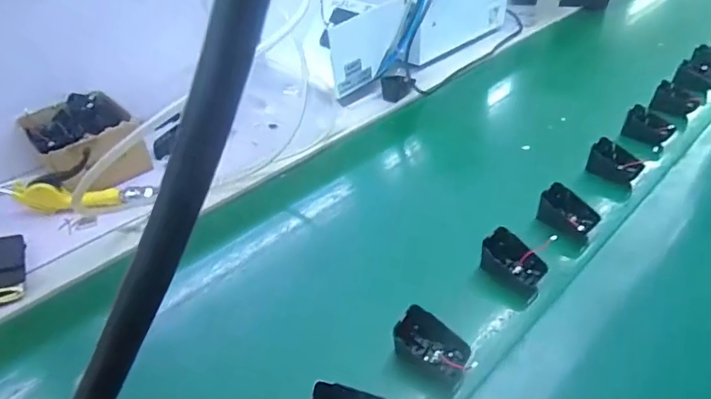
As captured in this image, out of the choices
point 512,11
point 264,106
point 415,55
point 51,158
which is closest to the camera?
point 51,158

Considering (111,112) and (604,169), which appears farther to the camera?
(111,112)

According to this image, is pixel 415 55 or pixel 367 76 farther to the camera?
pixel 415 55

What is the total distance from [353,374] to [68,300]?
462 mm

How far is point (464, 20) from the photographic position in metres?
0.953

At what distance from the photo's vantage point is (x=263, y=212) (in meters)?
0.678

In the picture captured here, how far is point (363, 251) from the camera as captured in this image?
2.692 feet

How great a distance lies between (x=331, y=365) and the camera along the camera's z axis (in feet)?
2.608

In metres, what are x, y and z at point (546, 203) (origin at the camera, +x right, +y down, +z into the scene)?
(0.237, 0.005, 0.582)

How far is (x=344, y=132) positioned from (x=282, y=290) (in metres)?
0.268

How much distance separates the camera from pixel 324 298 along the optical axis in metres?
0.791

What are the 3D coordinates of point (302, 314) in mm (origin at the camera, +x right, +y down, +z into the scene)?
(-88, 190, 772)

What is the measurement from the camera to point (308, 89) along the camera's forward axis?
0.788 meters

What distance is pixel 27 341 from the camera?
51.3 centimetres

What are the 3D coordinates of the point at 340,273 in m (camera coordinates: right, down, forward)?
(-0.026, 0.126, 0.798)

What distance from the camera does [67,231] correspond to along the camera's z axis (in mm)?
606

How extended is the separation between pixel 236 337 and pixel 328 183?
272mm

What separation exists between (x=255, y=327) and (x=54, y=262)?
0.286 meters

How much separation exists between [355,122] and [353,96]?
79 mm

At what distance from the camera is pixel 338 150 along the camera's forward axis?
739mm

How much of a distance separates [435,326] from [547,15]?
947 millimetres

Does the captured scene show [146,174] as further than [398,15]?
No

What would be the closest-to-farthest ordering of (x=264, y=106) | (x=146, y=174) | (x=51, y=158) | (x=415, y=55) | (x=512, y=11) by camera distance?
1. (x=51, y=158)
2. (x=146, y=174)
3. (x=264, y=106)
4. (x=415, y=55)
5. (x=512, y=11)
